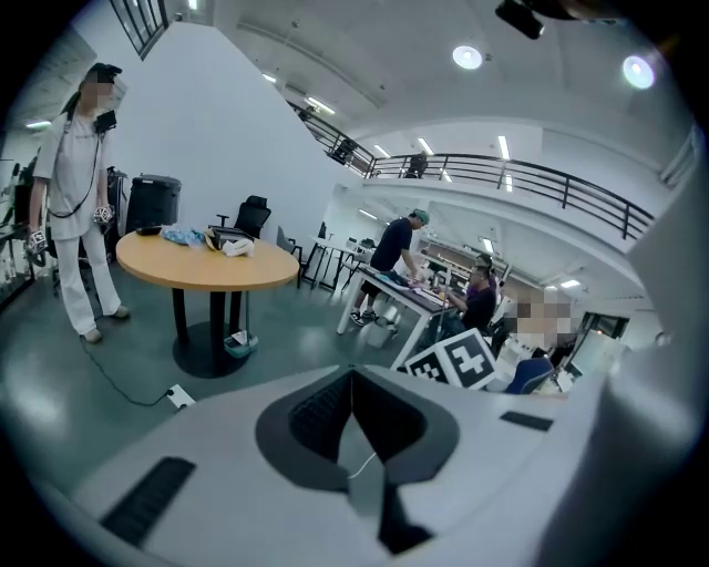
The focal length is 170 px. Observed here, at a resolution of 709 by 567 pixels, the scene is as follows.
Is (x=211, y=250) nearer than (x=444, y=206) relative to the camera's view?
Yes

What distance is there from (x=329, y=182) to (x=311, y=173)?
0.366 m

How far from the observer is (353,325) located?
6.433 ft

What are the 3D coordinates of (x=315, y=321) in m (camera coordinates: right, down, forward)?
(-0.415, 0.397, 1.715)

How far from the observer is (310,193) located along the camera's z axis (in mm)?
2445

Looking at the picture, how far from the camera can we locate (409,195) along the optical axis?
10.914 feet

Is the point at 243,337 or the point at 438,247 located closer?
the point at 243,337

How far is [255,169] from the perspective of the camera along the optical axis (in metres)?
1.772

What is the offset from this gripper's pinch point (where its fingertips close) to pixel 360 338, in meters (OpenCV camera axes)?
(0.058, 0.530, 1.637)

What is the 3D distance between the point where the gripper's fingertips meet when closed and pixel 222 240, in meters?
0.861

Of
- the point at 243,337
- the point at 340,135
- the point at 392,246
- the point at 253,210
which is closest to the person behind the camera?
the point at 243,337

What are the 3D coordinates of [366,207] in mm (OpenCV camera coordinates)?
(382, -2516, 5178)

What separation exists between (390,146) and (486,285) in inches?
184.41

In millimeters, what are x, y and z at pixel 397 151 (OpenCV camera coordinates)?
(1221, -3820, 3963)

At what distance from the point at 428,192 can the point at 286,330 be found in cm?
351.8

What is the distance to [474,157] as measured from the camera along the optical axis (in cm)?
230.8

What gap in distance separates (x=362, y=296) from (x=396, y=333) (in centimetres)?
59.4

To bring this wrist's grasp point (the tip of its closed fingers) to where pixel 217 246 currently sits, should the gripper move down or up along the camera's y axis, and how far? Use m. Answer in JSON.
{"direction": "up", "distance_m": 0.232}

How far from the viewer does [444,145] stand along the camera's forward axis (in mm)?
3117

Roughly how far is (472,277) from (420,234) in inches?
74.11

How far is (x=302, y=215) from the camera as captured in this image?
251.3 cm

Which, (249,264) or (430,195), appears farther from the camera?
(430,195)

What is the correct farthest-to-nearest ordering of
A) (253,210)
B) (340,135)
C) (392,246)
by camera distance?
(340,135) → (253,210) → (392,246)

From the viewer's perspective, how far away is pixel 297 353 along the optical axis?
120.7 cm

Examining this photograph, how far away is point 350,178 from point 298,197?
7.732ft

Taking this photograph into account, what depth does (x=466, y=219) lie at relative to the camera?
121.81 inches

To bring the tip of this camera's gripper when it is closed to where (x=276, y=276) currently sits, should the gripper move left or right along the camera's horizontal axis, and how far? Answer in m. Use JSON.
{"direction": "left", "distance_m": 0.317}
